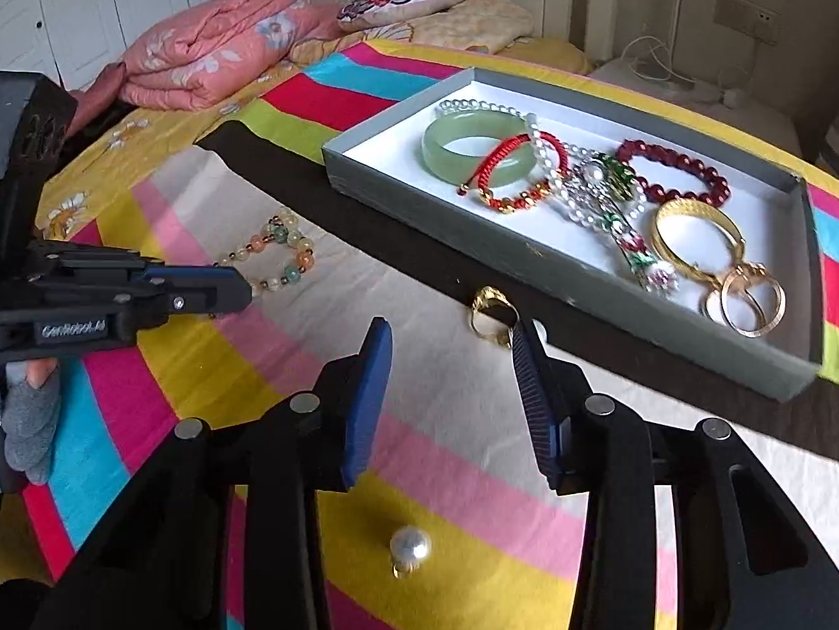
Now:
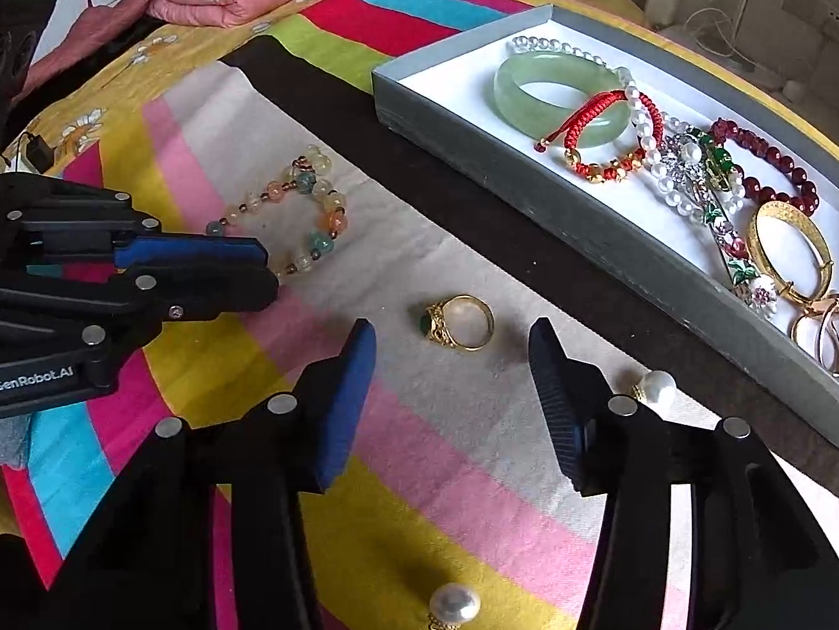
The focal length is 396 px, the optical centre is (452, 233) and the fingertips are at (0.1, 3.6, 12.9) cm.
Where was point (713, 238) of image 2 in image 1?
[614, 240]
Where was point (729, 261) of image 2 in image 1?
[629, 255]
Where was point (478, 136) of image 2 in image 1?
[407, 191]
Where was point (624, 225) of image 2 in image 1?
[529, 243]
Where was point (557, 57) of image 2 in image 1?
[474, 114]
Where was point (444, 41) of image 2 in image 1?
[383, 112]
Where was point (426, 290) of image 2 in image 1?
[375, 310]
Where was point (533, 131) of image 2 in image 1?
[454, 179]
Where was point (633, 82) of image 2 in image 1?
[536, 125]
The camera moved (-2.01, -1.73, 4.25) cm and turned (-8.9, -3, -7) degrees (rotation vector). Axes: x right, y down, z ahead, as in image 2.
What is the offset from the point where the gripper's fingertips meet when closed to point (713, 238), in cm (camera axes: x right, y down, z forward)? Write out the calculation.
Same point in image 1: (614, 240)
Lens distortion: too large to triangulate
Estimated depth ≈ 15.6 cm
Right of the camera ≈ 12.2 cm
Down from the camera ≈ 0.2 cm
Offset = (right, down, depth) - fingertips = (12.2, 0.2, 15.6) - (0.1, 3.6, 12.9) = (12.1, -3.4, 2.7) cm
Between the fingers? no
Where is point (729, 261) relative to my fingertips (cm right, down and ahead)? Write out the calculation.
Same point in image 1: (629, 255)
Lens distortion: too large to triangulate
Estimated depth ≈ 13.5 cm
Right of the camera ≈ 11.6 cm
Down from the camera ≈ 1.2 cm
Offset = (right, down, depth) - fingertips = (11.6, 1.2, 13.5) - (0.1, 3.6, 12.9) = (11.5, -2.4, 0.6) cm
Between the fingers? no
